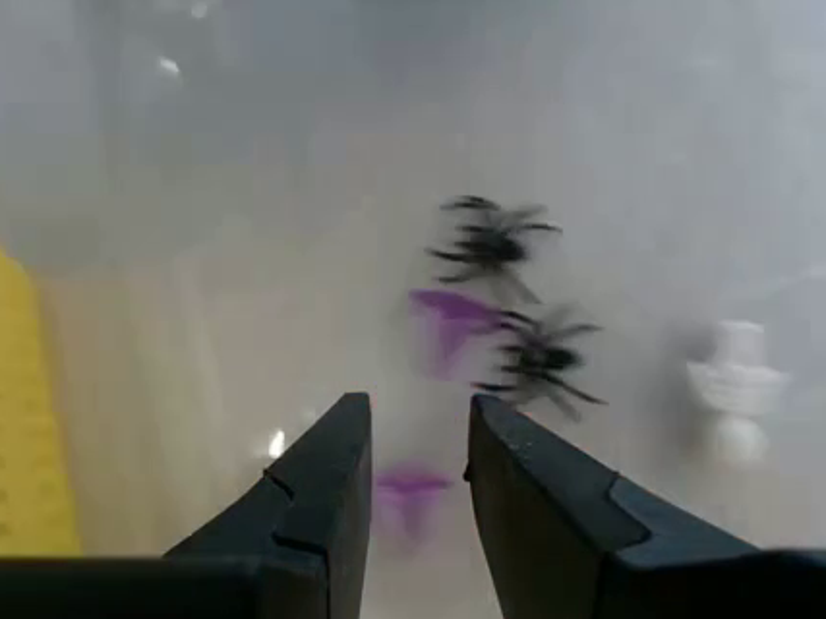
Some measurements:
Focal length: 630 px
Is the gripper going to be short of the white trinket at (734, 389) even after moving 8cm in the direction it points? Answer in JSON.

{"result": false}

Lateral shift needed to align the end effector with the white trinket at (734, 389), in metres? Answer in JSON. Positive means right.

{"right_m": 0.077}

